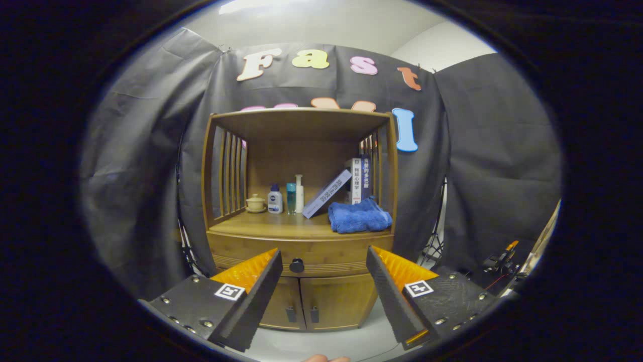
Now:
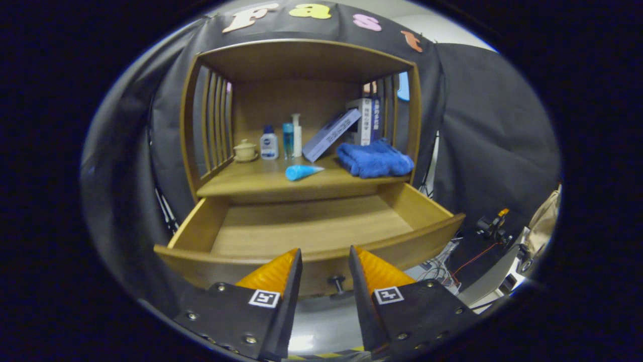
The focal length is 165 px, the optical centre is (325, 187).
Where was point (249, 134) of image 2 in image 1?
[260, 188]
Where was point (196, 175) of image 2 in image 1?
[210, 216]
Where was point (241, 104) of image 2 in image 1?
[255, 160]
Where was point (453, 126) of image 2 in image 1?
[460, 170]
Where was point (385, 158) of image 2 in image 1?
[362, 215]
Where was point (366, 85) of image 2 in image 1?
[361, 142]
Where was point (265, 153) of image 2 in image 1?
[271, 207]
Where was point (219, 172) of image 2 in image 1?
[231, 217]
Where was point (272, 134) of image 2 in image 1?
[277, 192]
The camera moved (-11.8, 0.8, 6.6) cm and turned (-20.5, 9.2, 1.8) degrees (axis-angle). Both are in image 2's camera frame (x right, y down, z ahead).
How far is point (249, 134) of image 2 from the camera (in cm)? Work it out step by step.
Same point in image 1: (260, 188)
Lens distortion: too large to triangulate
Estimated depth: about 56.6 cm
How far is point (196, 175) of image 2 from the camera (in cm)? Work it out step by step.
Same point in image 1: (210, 216)
Lens distortion: too large to triangulate
Estimated depth: about 28.8 cm
